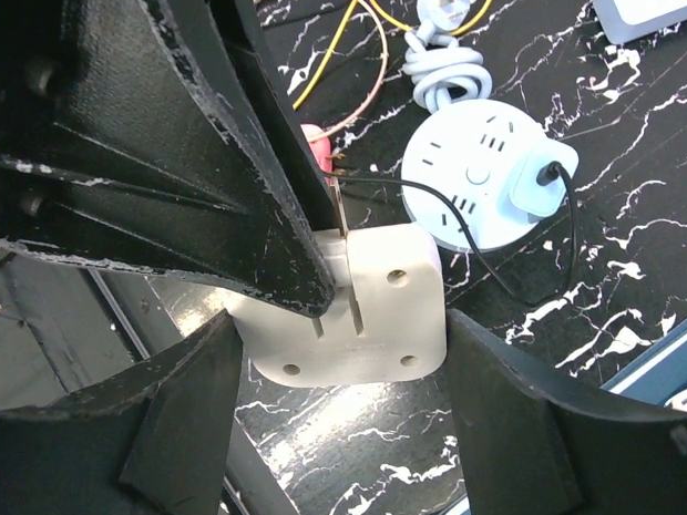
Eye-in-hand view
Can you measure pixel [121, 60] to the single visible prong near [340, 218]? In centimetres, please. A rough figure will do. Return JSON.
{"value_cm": 7}

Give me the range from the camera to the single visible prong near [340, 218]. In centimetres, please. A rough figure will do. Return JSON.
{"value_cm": 12}

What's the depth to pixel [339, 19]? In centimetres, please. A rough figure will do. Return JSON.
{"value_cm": 35}

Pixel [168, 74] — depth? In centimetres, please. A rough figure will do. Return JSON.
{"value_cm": 7}

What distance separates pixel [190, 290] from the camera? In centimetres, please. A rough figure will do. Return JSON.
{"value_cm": 34}

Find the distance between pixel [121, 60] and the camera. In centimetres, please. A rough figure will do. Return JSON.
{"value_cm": 7}

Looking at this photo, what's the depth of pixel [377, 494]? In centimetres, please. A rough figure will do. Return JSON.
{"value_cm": 30}

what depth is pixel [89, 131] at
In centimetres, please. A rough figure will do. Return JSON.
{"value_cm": 8}

